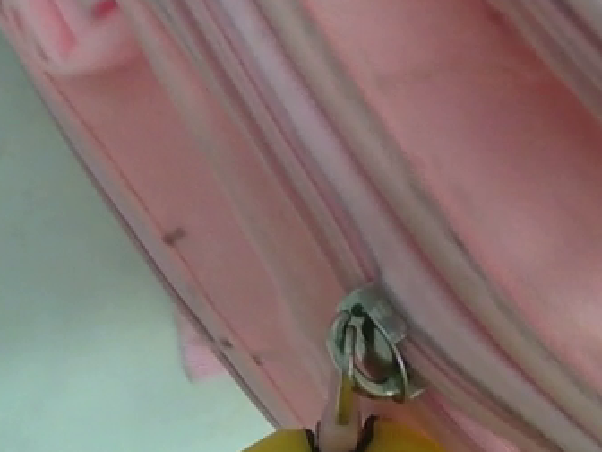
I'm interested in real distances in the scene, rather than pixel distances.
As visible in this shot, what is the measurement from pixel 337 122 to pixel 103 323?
0.12 m

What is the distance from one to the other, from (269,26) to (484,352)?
0.04 metres

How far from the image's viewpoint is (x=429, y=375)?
0.08 m

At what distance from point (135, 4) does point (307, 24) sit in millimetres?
30

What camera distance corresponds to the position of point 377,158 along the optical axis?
74 millimetres

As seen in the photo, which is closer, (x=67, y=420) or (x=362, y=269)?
(x=362, y=269)

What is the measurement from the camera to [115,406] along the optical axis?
0.587ft

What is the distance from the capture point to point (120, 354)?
0.589 ft

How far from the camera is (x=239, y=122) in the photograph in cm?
8.5

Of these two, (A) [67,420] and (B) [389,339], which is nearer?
(B) [389,339]

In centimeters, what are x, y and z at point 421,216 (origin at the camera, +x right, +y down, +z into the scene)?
(1.3, -0.1, 7.4)

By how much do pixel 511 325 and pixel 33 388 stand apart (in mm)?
140

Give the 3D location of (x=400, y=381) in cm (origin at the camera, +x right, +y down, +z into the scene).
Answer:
(1.1, 1.8, 8.0)

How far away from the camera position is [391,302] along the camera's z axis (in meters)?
0.08

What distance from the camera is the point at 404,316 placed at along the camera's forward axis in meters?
0.08

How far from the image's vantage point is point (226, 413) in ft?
0.59

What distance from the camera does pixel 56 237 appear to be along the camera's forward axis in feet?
0.59

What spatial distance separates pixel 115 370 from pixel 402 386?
11.6cm

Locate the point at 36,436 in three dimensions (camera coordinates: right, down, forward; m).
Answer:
(-0.065, 0.052, 0.177)
